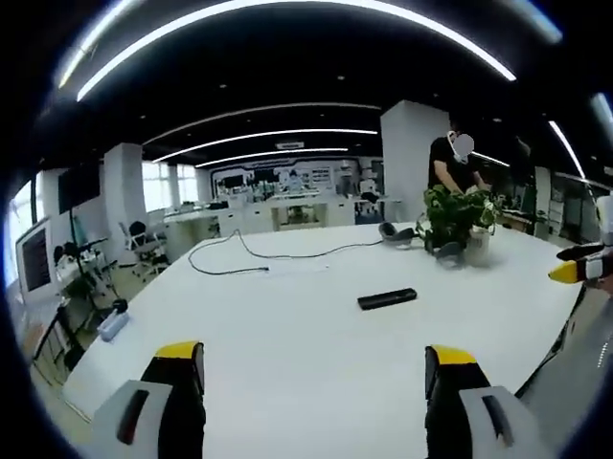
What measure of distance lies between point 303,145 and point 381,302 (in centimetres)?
538.4

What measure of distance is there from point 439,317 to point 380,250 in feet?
1.48

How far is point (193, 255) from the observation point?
2.753 feet

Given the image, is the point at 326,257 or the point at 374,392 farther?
the point at 326,257

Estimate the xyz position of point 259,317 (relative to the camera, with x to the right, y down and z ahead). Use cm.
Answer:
(-12.6, 15.9, 41.1)

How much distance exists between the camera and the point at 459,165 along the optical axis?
120.5 cm

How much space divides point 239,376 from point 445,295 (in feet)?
1.60

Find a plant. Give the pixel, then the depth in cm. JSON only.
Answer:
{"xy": [447, 215], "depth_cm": 61.9}

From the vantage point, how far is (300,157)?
5.09 meters

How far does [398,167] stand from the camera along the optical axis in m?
3.21

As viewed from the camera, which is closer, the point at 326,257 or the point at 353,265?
the point at 353,265

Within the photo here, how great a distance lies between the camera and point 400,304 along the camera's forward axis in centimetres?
42.5

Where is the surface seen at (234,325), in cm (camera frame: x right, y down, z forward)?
(-17.6, 17.2, 38.3)

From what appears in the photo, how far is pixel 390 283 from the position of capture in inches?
20.55

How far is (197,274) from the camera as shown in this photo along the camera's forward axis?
637 mm

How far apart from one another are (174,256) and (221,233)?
895 mm

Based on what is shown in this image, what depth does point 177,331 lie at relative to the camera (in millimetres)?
343
